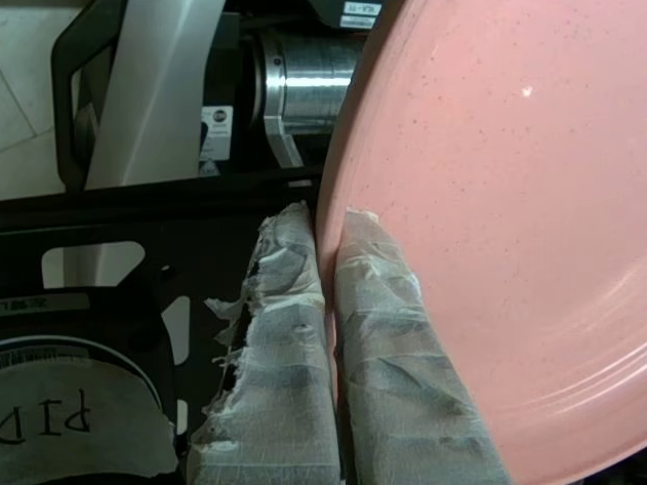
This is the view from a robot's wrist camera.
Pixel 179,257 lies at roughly 21.8 cm from the camera.
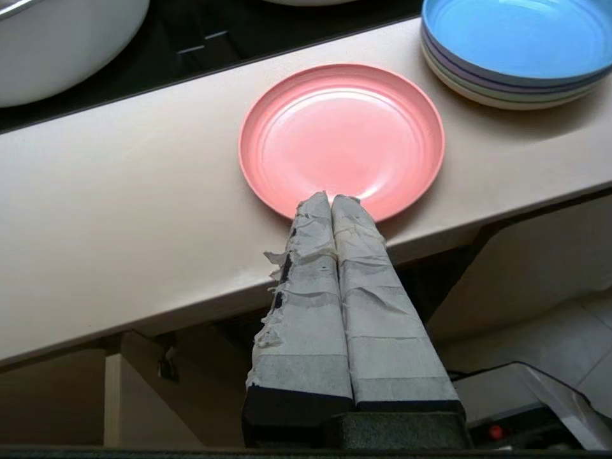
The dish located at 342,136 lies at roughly 44.2 cm from the camera.
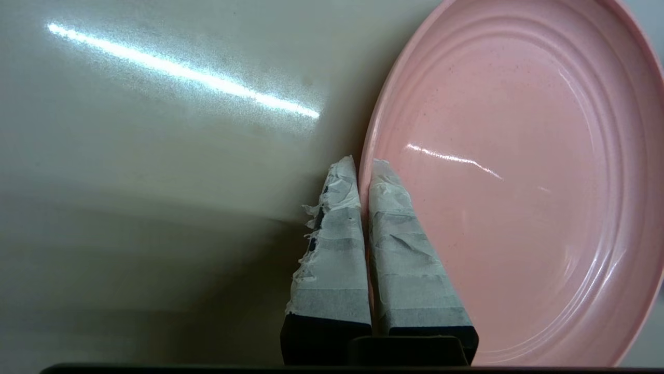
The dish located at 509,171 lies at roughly 17.7 cm from the camera.
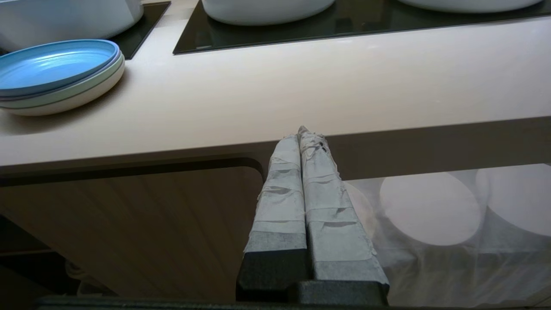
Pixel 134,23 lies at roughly 62.3 cm from the camera.
